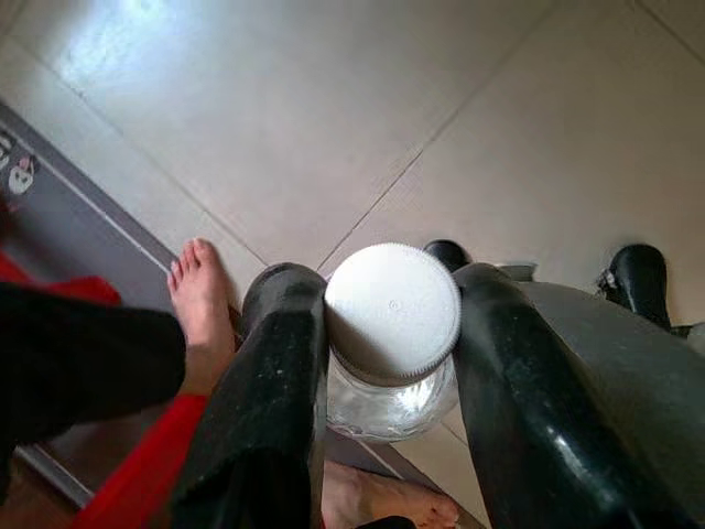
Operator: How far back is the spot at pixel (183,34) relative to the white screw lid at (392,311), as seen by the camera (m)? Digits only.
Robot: 0.564
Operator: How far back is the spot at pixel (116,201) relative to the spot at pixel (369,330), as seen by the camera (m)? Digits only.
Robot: 0.624
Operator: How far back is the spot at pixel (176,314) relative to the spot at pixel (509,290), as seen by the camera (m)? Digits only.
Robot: 0.642
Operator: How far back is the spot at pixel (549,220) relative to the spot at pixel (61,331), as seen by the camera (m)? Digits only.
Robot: 0.254
